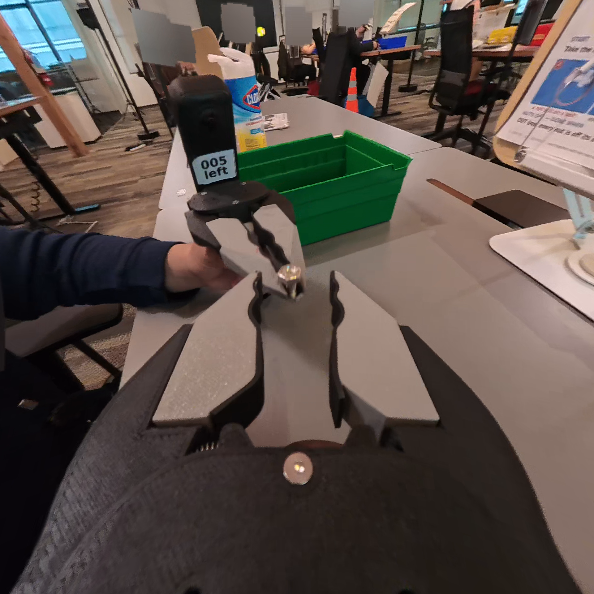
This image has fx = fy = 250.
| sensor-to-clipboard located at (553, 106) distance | 10.2 inches |
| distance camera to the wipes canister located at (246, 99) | 25.7 inches |
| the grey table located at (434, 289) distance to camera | 12.7 inches |
